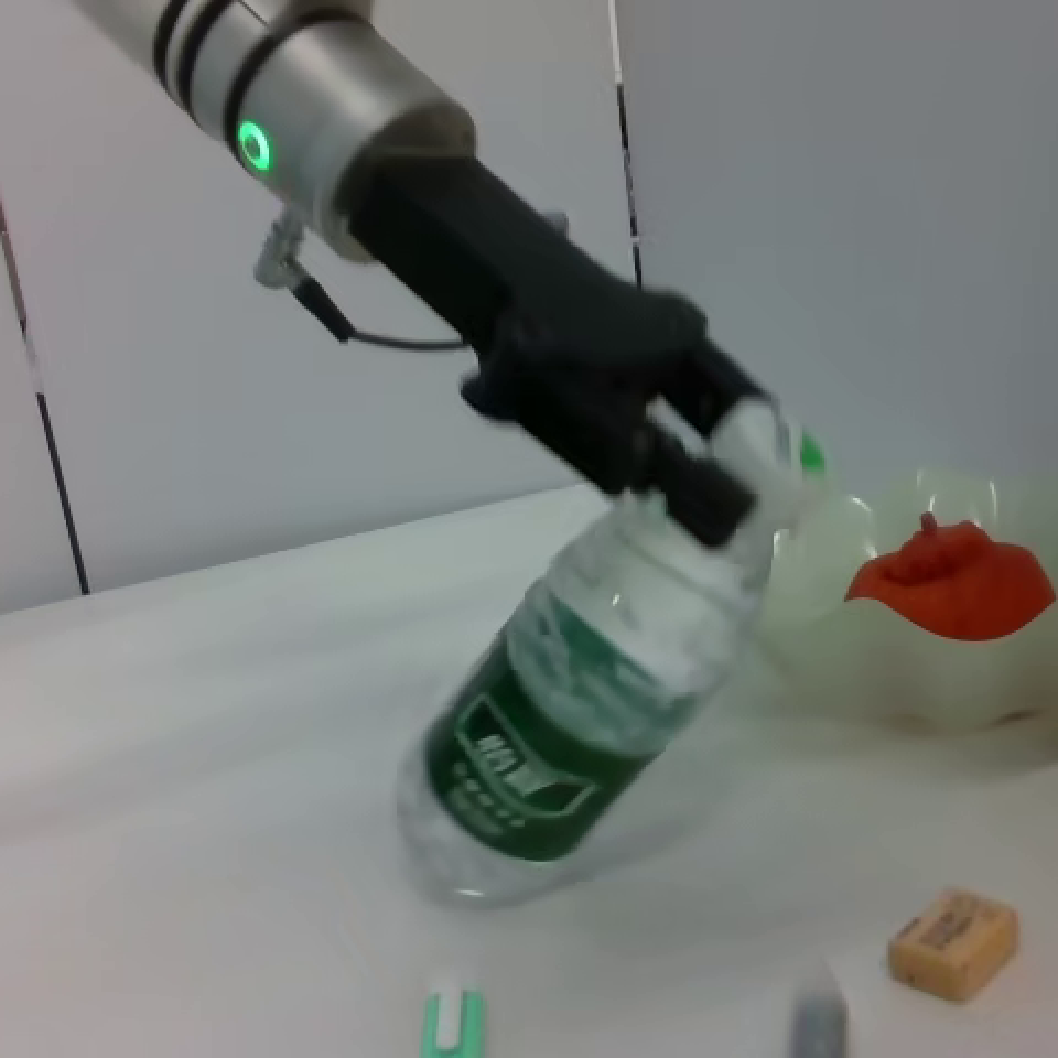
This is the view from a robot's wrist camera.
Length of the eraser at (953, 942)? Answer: close to 35 mm
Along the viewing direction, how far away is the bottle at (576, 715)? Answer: Looks like 364 mm.
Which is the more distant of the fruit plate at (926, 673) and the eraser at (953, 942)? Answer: The fruit plate is the more distant one.
